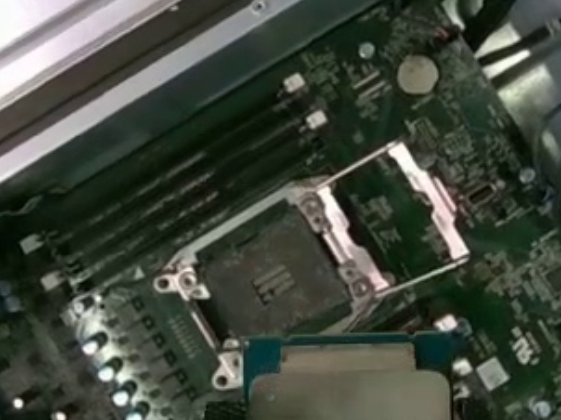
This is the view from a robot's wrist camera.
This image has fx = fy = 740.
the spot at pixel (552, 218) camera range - 0.347 metres
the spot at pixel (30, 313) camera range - 0.376 metres
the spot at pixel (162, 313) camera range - 0.372 metres
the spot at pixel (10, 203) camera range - 0.330 metres
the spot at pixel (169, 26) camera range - 0.216 metres
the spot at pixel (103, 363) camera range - 0.372 metres
